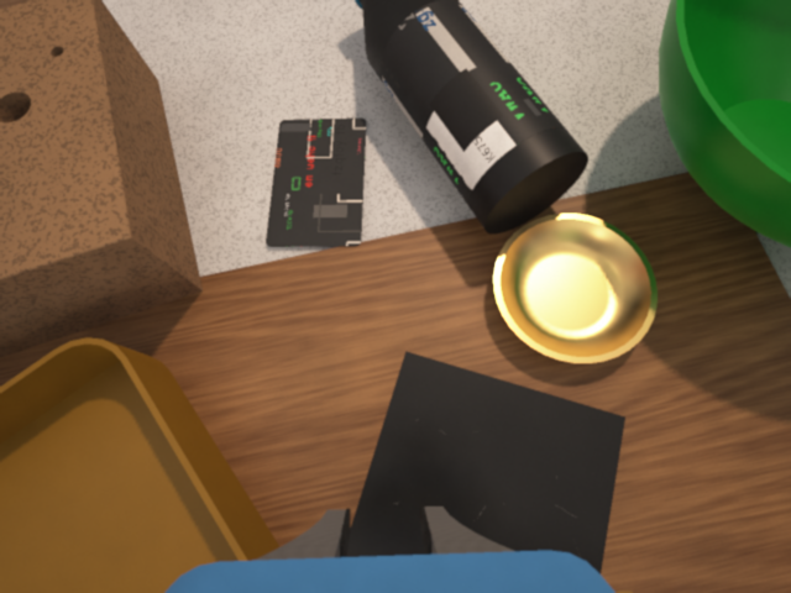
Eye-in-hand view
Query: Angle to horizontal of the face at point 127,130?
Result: roughly 90°
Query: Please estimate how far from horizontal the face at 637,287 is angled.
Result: roughly 46°
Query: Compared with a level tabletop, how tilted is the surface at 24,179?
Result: roughly 0°
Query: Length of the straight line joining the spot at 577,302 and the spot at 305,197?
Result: roughly 16.0 cm
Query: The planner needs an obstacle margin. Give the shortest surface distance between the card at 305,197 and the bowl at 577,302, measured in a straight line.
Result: roughly 7.5 cm
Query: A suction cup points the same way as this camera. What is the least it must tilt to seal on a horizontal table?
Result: roughly 19°
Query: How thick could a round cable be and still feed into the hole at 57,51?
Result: roughly 0.7 cm
